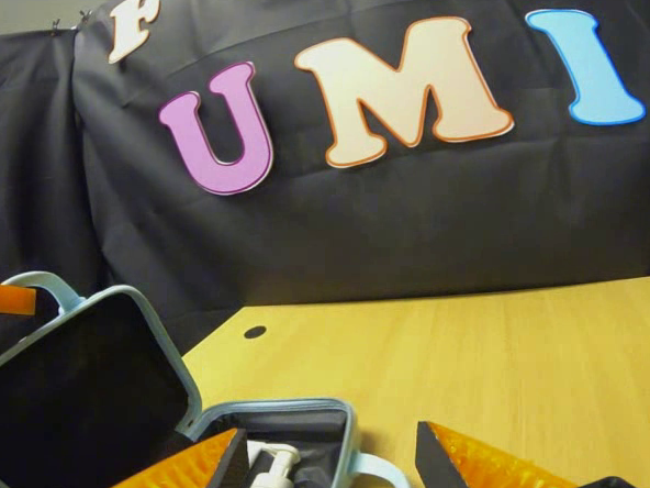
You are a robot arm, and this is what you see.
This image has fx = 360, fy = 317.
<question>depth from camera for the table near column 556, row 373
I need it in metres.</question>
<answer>0.421 m</answer>
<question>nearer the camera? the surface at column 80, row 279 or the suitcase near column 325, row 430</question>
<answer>the suitcase near column 325, row 430</answer>
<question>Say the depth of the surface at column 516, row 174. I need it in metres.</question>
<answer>0.627 m</answer>
